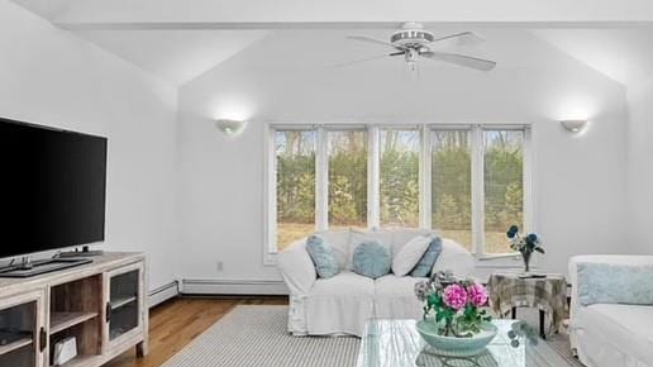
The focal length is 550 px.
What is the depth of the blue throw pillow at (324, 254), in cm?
498.0
